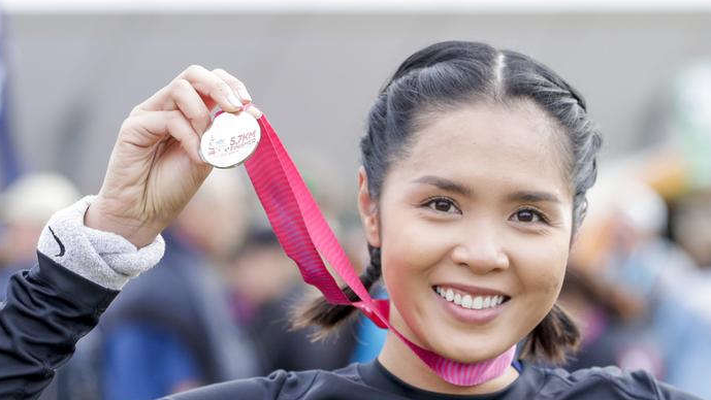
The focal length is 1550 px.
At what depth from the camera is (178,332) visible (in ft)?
18.3

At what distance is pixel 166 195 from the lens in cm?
226

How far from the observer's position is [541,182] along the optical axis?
231cm

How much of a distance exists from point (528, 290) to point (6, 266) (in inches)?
185

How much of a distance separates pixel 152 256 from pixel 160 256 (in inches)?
1.5

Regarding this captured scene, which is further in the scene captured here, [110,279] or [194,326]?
[194,326]

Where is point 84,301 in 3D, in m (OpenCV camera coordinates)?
(-0.38, 0.14, 2.18)

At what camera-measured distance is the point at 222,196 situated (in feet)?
19.2

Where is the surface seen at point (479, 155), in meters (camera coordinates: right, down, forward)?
(0.18, -0.07, 2.30)

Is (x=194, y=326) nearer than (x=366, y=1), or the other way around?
(x=194, y=326)

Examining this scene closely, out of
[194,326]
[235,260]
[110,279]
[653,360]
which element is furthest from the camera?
[235,260]

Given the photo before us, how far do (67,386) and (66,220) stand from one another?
11.8 ft

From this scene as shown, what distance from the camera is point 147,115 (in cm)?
225

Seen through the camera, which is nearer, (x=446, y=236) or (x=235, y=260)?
(x=446, y=236)

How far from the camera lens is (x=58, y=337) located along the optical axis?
2162mm

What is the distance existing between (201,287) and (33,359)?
354 cm

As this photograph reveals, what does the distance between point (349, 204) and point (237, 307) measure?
10.3 metres

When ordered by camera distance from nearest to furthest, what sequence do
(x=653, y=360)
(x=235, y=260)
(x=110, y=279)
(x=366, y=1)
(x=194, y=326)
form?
1. (x=110, y=279)
2. (x=194, y=326)
3. (x=653, y=360)
4. (x=235, y=260)
5. (x=366, y=1)

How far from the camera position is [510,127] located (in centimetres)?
232

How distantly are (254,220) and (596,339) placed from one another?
2.41 meters

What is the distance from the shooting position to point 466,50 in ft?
8.07

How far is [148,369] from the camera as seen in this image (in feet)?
18.4

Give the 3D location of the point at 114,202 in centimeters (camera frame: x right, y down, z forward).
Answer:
(-34, 0, 224)
